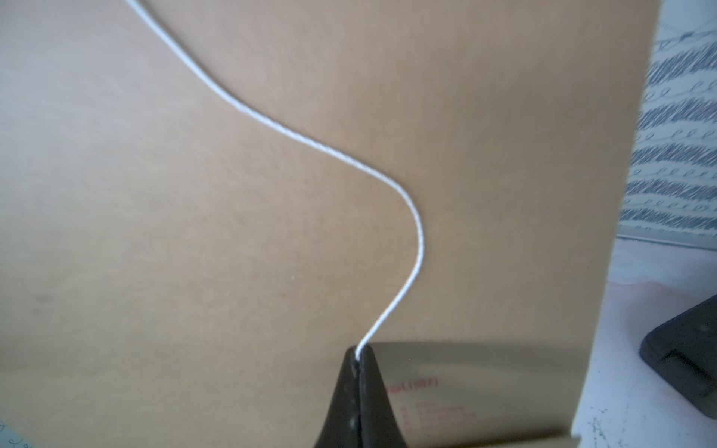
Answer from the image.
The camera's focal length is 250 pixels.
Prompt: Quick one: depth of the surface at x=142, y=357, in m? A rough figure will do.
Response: Its depth is about 0.09 meters.

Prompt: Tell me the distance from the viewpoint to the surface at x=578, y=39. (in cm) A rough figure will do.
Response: I'd estimate 6 centimeters.

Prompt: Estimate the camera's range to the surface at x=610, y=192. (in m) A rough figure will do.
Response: Estimated at 0.08 meters.

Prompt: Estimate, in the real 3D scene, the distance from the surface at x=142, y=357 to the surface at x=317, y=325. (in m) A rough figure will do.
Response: Best guess: 0.06 meters.

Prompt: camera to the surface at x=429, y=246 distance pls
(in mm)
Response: The camera is 84 millimeters from the surface at x=429, y=246.

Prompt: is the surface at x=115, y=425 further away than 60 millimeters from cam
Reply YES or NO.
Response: YES.

